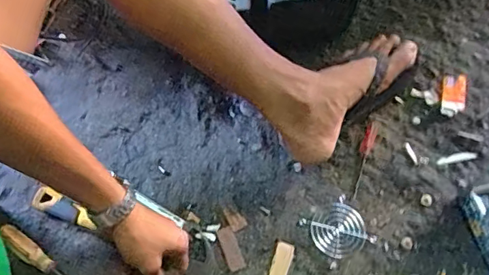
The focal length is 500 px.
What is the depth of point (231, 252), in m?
0.676
